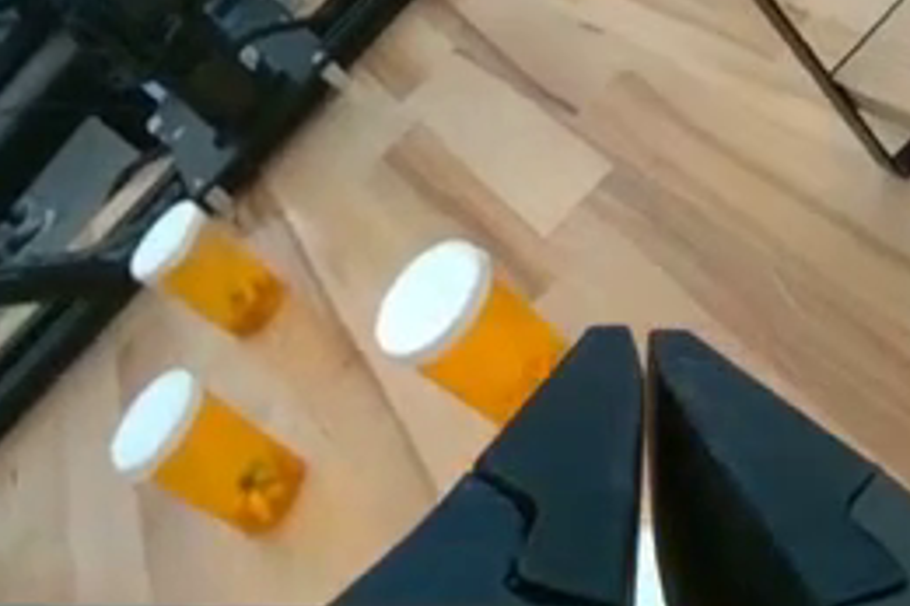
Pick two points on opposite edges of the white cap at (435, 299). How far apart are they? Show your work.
Physical span ≈ 4.6 cm
Opposite edges: (383, 352), (482, 252)
Apparent span = √((482 - 383)² + (352 - 252)²) = 141 px
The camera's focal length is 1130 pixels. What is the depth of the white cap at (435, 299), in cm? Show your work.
Distance = focal length · physical span / apparent span = 1130 · 4.6 / 141 = 36.9 cm
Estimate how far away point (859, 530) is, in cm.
6.5
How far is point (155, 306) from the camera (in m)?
0.703
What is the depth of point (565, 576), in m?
0.060
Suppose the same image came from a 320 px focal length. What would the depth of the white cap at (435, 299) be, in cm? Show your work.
Distance = focal length · physical span / apparent span = 320 · 4.6 / 141 = 10.4 cm
